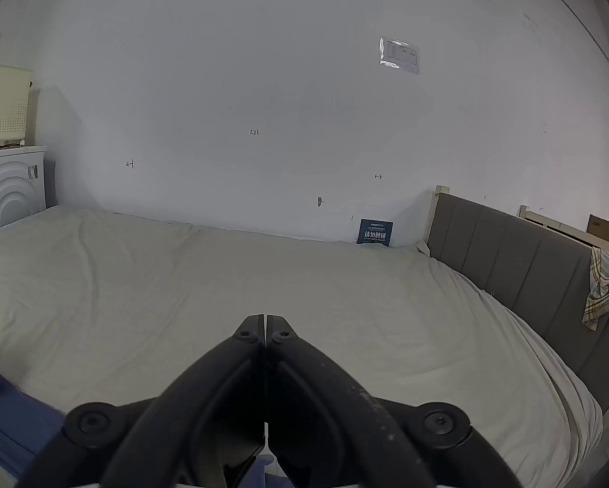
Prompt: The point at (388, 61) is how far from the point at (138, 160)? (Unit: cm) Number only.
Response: 134.4

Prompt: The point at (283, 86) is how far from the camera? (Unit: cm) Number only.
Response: 96.5

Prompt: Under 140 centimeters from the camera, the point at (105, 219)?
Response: Yes

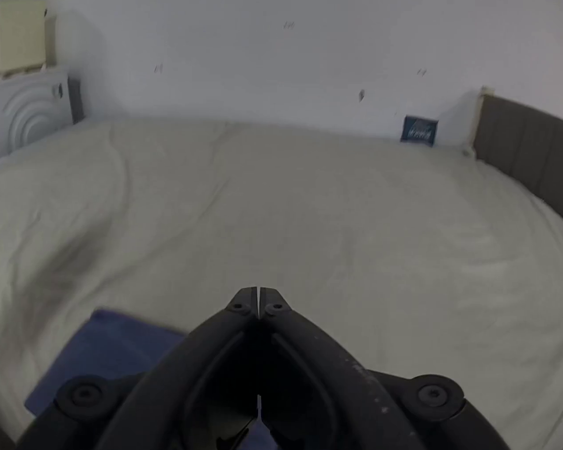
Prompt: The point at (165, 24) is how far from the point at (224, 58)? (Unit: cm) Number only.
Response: 36.1

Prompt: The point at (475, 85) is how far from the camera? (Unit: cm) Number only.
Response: 83.2

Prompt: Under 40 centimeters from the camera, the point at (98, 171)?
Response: No

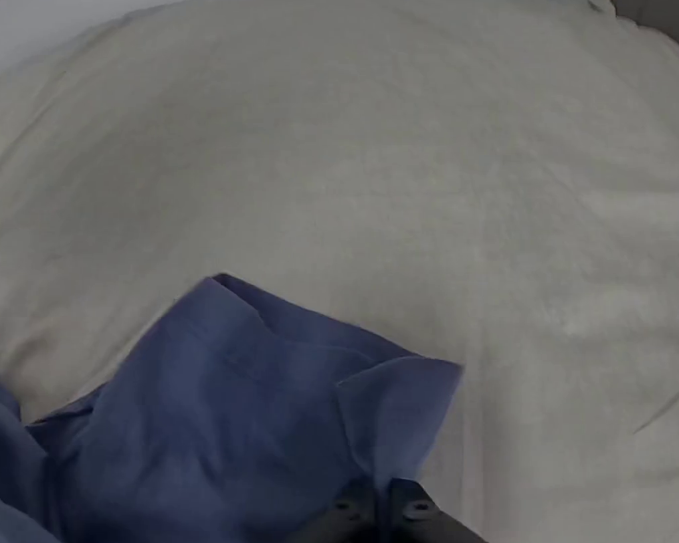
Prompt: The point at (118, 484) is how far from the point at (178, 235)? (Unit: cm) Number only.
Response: 10.9

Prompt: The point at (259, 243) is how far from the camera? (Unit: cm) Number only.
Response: 16.1

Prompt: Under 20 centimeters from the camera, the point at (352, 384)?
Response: Yes

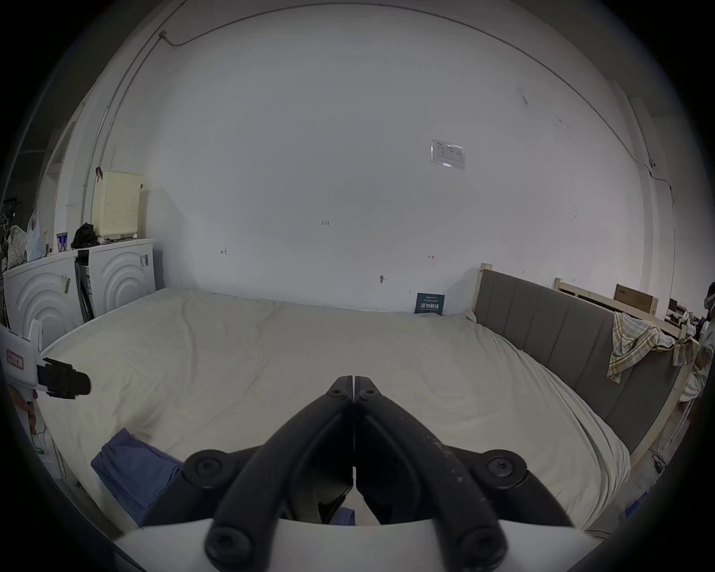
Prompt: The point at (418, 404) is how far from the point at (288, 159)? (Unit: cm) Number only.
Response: 128.4

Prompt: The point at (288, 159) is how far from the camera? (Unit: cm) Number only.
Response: 102.5

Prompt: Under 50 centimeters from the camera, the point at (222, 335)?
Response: No

